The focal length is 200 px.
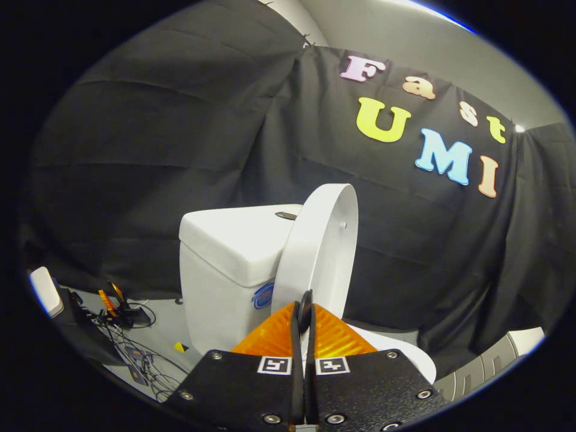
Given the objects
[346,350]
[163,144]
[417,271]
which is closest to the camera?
[346,350]

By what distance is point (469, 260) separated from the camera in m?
0.728

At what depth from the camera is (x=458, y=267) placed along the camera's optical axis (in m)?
0.757

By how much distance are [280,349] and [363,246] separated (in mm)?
919

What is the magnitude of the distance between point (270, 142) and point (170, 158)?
1.621ft

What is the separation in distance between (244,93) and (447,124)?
3.536 ft

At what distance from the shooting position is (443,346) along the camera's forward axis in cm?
62.1

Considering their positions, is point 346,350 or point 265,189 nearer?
point 346,350

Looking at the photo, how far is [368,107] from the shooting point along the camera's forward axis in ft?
2.641

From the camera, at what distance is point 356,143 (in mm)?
854

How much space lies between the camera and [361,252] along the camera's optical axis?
915 mm

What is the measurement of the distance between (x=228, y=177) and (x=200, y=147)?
9.31 inches

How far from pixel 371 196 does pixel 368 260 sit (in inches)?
14.62

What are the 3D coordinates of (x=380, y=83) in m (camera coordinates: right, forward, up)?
(0.473, 0.755, 0.858)

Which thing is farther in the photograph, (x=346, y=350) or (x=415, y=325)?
(x=415, y=325)

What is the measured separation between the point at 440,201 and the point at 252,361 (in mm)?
1058

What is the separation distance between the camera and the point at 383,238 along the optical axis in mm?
876

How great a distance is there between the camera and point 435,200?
77.4 cm

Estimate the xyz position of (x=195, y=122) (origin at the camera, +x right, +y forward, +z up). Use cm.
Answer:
(-40.5, 67.8, 45.6)

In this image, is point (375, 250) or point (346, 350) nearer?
point (346, 350)

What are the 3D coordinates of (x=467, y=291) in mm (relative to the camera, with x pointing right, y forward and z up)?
(1056, 712, -516)

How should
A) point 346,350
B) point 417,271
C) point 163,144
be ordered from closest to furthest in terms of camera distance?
point 346,350, point 163,144, point 417,271

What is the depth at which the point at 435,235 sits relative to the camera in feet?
2.592
